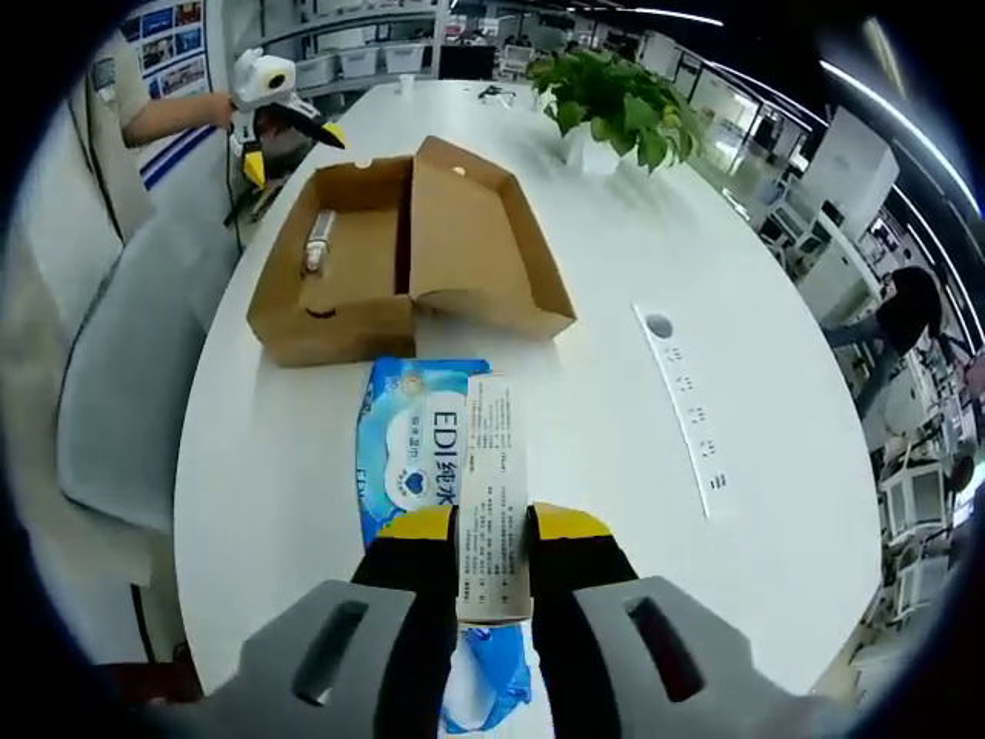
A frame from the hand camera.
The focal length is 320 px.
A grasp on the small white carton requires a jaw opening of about 2.5 centimetres.
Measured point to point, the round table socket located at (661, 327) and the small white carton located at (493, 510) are 36.5 centimetres apart.
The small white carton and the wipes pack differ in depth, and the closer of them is the small white carton.
